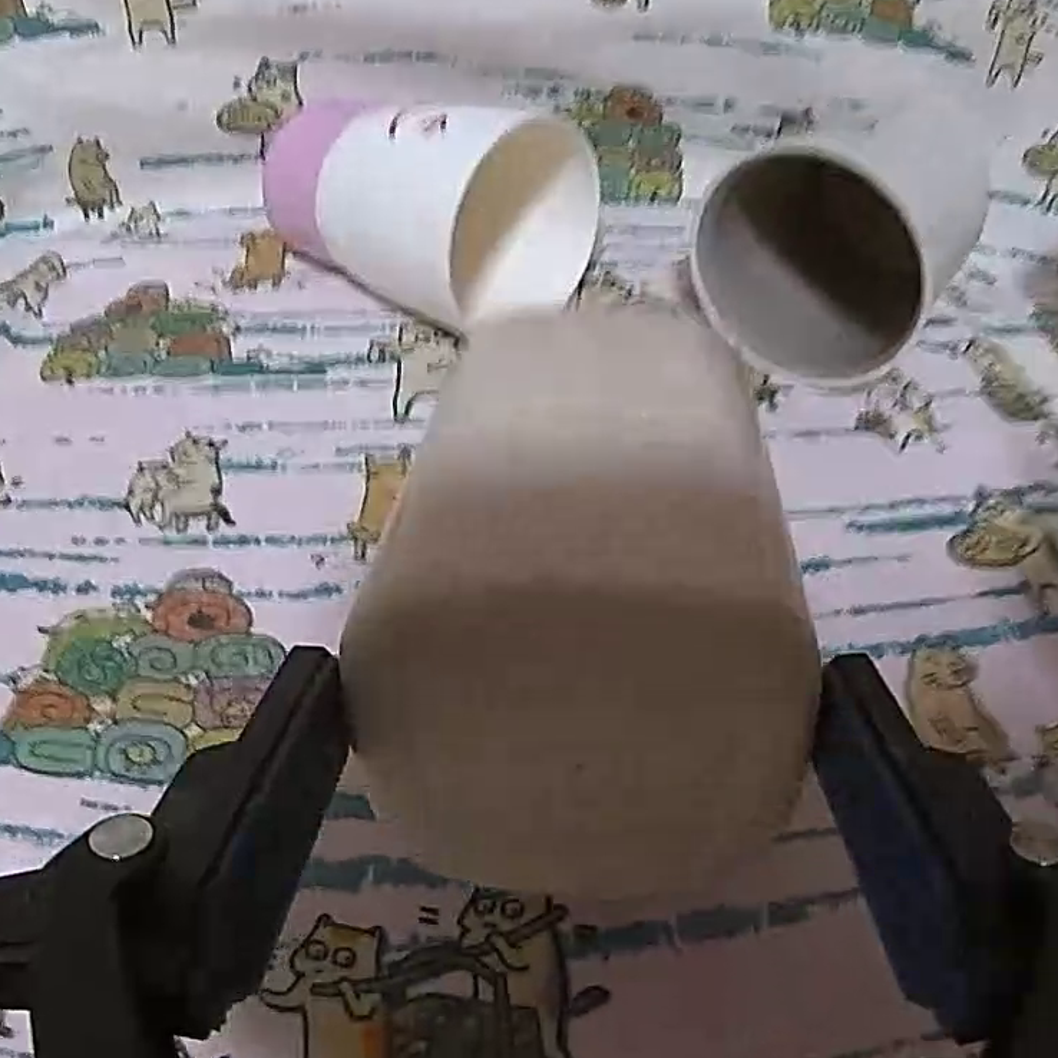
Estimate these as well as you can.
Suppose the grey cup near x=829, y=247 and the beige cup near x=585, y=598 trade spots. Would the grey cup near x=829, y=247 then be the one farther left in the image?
yes
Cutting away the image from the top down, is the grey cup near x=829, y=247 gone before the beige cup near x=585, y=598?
yes
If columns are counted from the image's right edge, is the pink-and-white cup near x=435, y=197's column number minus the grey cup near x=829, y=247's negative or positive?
positive
